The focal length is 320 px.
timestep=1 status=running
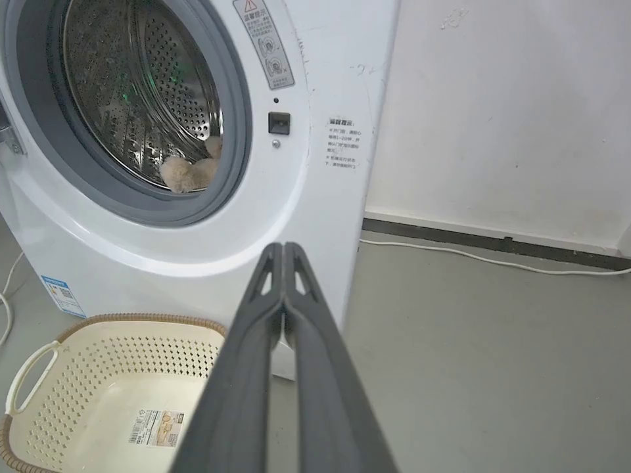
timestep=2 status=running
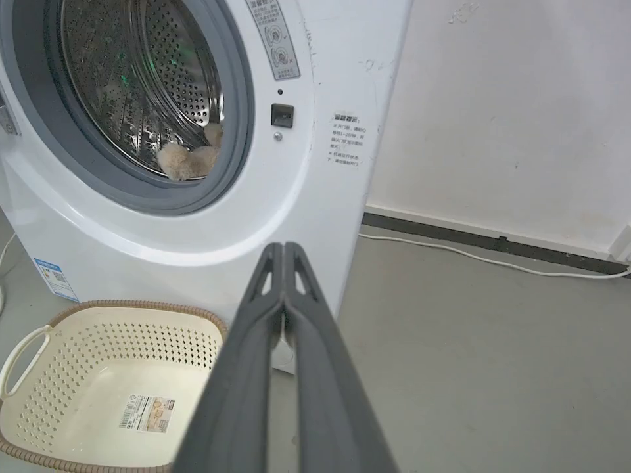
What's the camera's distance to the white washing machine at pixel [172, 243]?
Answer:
~488 millimetres
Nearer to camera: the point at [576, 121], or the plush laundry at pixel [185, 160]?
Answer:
The plush laundry at pixel [185, 160]
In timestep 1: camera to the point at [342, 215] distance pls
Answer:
~376 millimetres
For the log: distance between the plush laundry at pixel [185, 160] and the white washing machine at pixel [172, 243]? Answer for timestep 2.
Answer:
~140 millimetres
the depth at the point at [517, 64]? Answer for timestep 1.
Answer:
~726 millimetres
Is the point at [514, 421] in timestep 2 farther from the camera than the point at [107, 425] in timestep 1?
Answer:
Yes
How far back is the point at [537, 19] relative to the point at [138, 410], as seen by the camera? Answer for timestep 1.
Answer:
~147 millimetres
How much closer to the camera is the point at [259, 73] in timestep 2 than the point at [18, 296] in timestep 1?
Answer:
405 millimetres
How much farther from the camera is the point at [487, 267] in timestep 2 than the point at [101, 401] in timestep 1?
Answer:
419 millimetres
